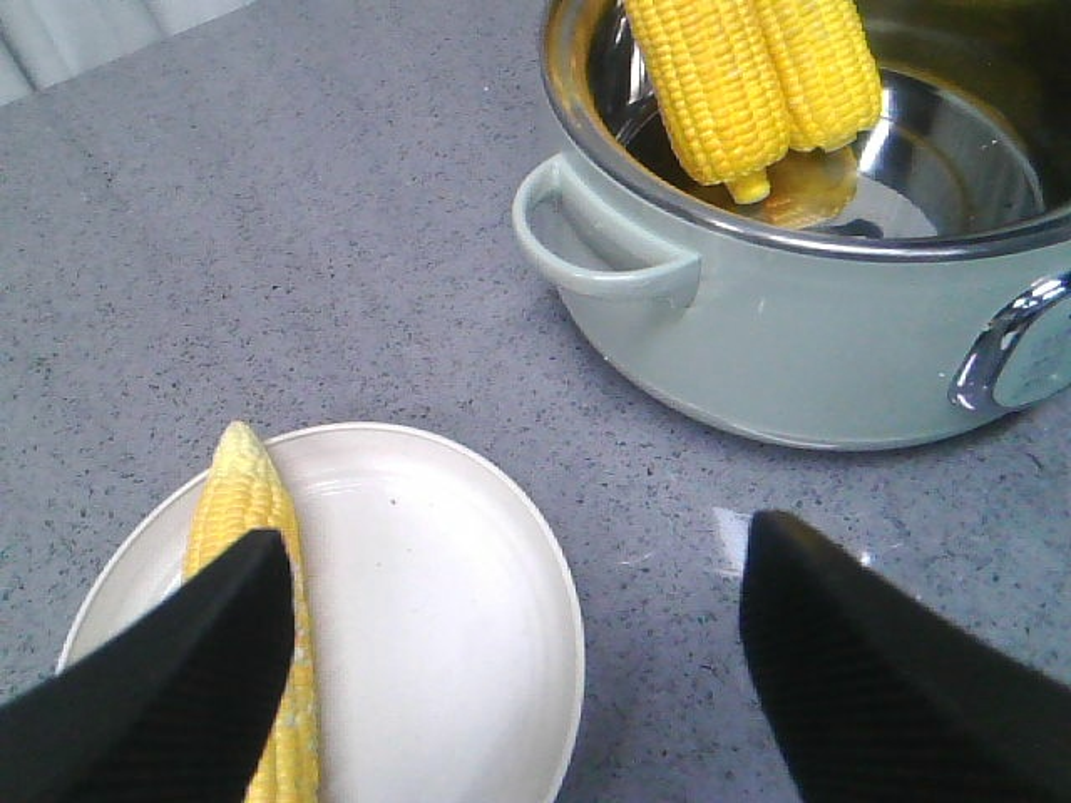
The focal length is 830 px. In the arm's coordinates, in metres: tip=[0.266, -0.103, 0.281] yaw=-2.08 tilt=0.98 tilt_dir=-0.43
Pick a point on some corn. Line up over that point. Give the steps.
Corn: pixel (705, 51)
Where the gripper would land: (568, 768)
Error right in the picture ≈ 0.066 m
Error up in the picture ≈ 0.242 m
Picture right, in the arm's axes = (cos(yaw), sin(yaw)) = (cos(-2.08), sin(-2.08)) = (-0.487, -0.873)
Picture up, in the arm's axes = (-sin(yaw), cos(yaw)) = (0.873, -0.487)
Move = error right * picture right + error up * picture up = 0.066 * (-0.487, -0.873) + 0.242 * (0.873, -0.487) = (0.179, -0.175) m
New position = tip + move = (0.266, -0.103) + (0.179, -0.175) = (0.445, -0.278) m
Length of the move = sqrt(0.179^2 + (-0.175)^2) = 0.250 m
Already lined up (within 0.02 m)? 0.250 >= 0.02, so no
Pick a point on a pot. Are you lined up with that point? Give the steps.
Pot: pixel (894, 317)
Where the gripper would land: (568, 768)
Error right in the picture ≈ 0.110 m
Error up in the picture ≈ 0.116 m
Picture right, in the arm's axes = (cos(yaw), sin(yaw)) = (cos(-2.08), sin(-2.08)) = (-0.487, -0.873)
Picture up, in the arm's axes = (-sin(yaw), cos(yaw)) = (0.873, -0.487)
Move = error right * picture right + error up * picture up = 0.110 * (-0.487, -0.873) + 0.116 * (0.873, -0.487) = (0.048, -0.153) m
New position = tip + move = (0.266, -0.103) + (0.048, -0.153) = (0.314, -0.256) m
Length of the move = sqrt(0.048^2 + (-0.153)^2) = 0.160 m
Lined up (within 0.02 m)? 0.160 >= 0.02, so no
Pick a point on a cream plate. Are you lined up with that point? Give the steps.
Cream plate: pixel (447, 611)
Where the gripper would land: (568, 768)
Error right in the picture ≈ -0.046 m
Error up in the picture ≈ 0.059 m
Picture right, in the arm's axes = (cos(yaw), sin(yaw)) = (cos(-2.08), sin(-2.08)) = (-0.487, -0.873)
Picture up, in the arm's axes = (-sin(yaw), cos(yaw)) = (0.873, -0.487)
Move = error right * picture right + error up * picture up = -0.046 * (-0.487, -0.873) + 0.059 * (0.873, -0.487) = (0.074, 0.011) m
New position = tip + move = (0.266, -0.103) + (0.074, 0.011) = (0.340, -0.092) m
Length of the move = sqrt(0.074^2 + 0.011^2) = 0.075 m
Lined up (within 0.02 m)? 0.075 >= 0.02, so no
